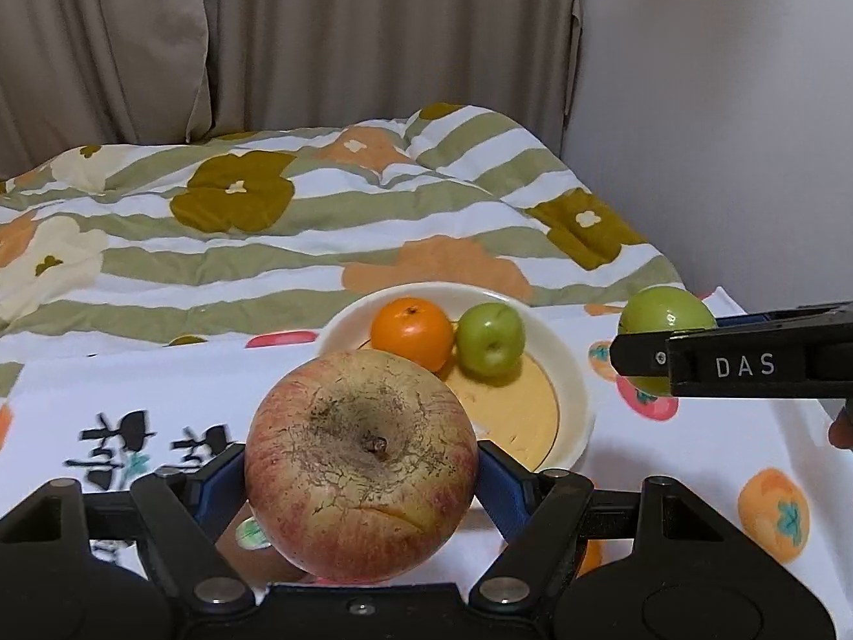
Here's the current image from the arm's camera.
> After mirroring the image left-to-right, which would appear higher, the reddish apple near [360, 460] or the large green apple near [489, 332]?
the large green apple
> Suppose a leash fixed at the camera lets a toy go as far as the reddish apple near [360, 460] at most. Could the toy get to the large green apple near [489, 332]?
no
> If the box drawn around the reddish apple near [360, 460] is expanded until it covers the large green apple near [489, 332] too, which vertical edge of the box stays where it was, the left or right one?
left
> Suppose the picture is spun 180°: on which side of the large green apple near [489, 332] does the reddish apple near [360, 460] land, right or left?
right
